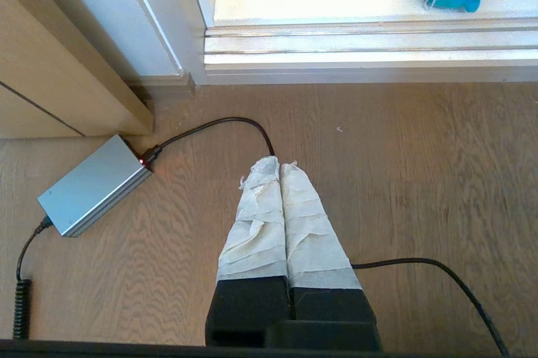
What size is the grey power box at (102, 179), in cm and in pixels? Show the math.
Actual span ≈ 21.7 cm
Edge pixels: (52, 221), (135, 154)
Apparent span = √((135 − 52)² + (221 − 154)²) = 107 px
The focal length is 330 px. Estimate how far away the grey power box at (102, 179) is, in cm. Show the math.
Depth = focal length × actual span ÷ apparent span = 330 × 21.7 ÷ 107 = 66.9 cm
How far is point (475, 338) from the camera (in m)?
0.599
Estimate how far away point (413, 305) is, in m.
0.622
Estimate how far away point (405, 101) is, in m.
0.719
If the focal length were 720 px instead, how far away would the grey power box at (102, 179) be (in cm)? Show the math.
Depth = focal length × actual span ÷ apparent span = 720 × 21.7 ÷ 107 = 146.0 cm
